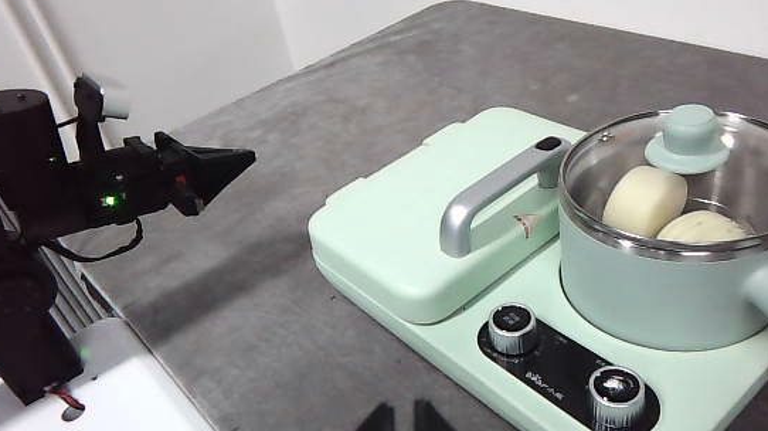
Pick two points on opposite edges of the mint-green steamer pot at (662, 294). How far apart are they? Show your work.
True span: about 16.4 cm
Opposite edges: (688, 349), (728, 114)
Span in the image = sqrt((728 - 688)^2 + (349 - 114)^2) = 238 px
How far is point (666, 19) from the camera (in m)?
0.877
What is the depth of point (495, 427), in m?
0.468
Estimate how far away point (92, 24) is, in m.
1.403
